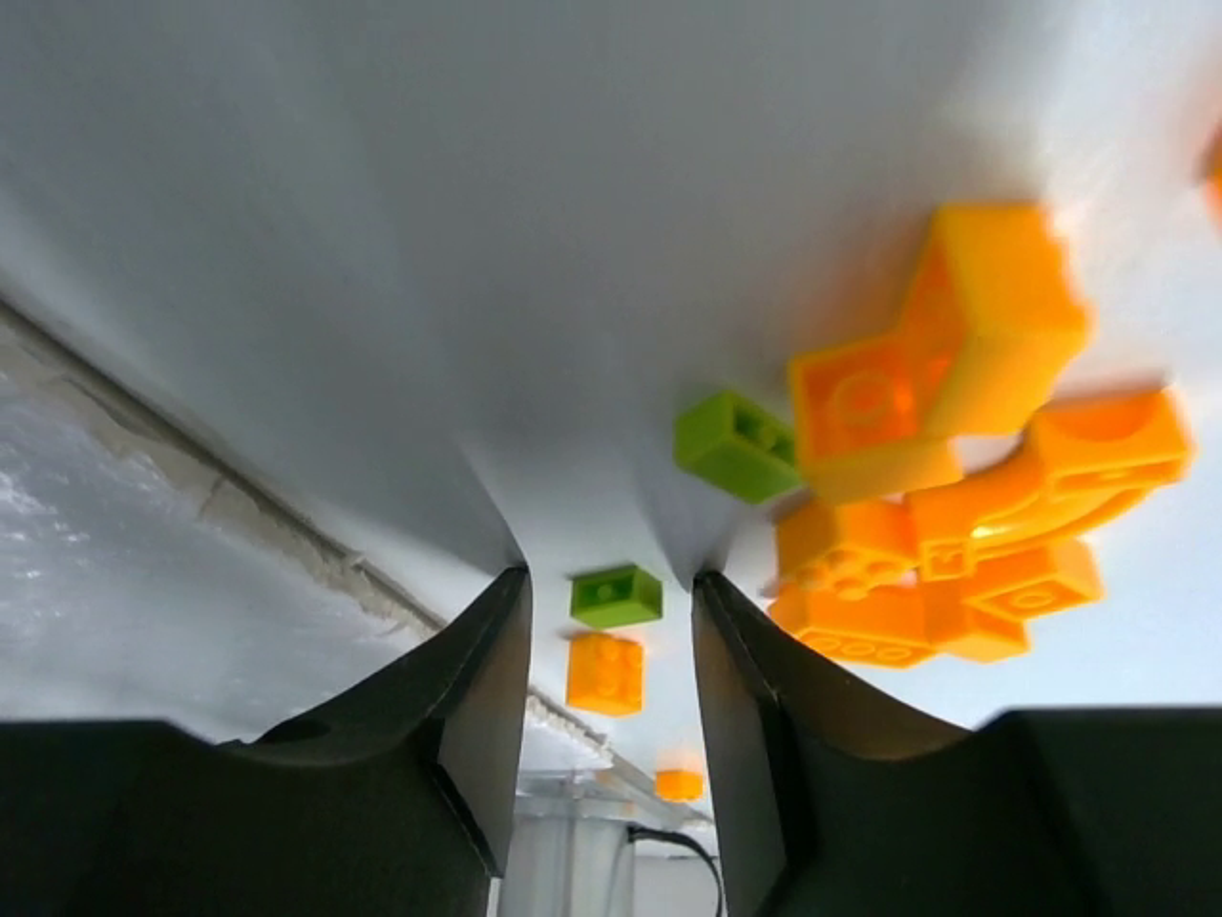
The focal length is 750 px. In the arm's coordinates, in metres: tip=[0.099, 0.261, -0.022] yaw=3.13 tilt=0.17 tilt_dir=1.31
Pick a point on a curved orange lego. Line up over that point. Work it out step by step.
Curved orange lego: at (990, 545)
Going straight down, the gripper lands at: (610, 576)
Gap right in the image ≈ 0.060 m
Gap up in the image ≈ 0.034 m
Image right, in the arm's axes = (cos(yaw), sin(yaw)) = (cos(3.13), sin(3.13)) = (-1.000, 0.012)
Image up, in the arm's axes = (-sin(yaw), cos(yaw)) = (-0.012, -1.000)
Move = gap right · image right + gap up · image up = 0.060 · (-1.000, 0.012) + 0.034 · (-0.012, -1.000) = (-0.060, -0.033) m
New position = tip + move = (0.099, 0.261) + (-0.060, -0.033) = (0.039, 0.228) m
Length of the move = √((-0.060)² + (-0.033)²) = 0.068 m
Lined up to begin with (within 0.02 m)? 0.068 ≥ 0.02, so no
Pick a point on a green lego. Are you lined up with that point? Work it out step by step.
Green lego: at (732, 444)
Going straight down, the gripper lands at: (610, 576)
Gap right in the image ≈ 0.016 m
Gap up in the image ≈ 0.060 m
Image right, in the arm's axes = (cos(yaw), sin(yaw)) = (cos(3.13), sin(3.13)) = (-1.000, 0.012)
Image up, in the arm's axes = (-sin(yaw), cos(yaw)) = (-0.012, -1.000)
Move = gap right · image right + gap up · image up = 0.016 · (-1.000, 0.012) + 0.060 · (-0.012, -1.000) = (-0.017, -0.060) m
New position = tip + move = (0.099, 0.261) + (-0.017, -0.060) = (0.082, 0.201) m
Length of the move = √((-0.017)² + (-0.060)²) = 0.062 m
Lined up (within 0.02 m)? 0.062 ≥ 0.02, so no
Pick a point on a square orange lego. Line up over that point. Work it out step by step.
Square orange lego: at (1051, 577)
Going straight down, the gripper lands at: (610, 576)
Gap right in the image ≈ 0.069 m
Gap up in the image ≈ 0.032 m
Image right, in the arm's axes = (cos(yaw), sin(yaw)) = (cos(3.13), sin(3.13)) = (-1.000, 0.012)
Image up, in the arm's axes = (-sin(yaw), cos(yaw)) = (-0.012, -1.000)
Move = gap right · image right + gap up · image up = 0.069 · (-1.000, 0.012) + 0.032 · (-0.012, -1.000) = (-0.069, -0.031) m
New position = tip + move = (0.099, 0.261) + (-0.069, -0.031) = (0.030, 0.230) m
Length of the move = √((-0.069)² + (-0.031)²) = 0.076 m
Lined up to begin with (within 0.02 m)? 0.076 ≥ 0.02, so no
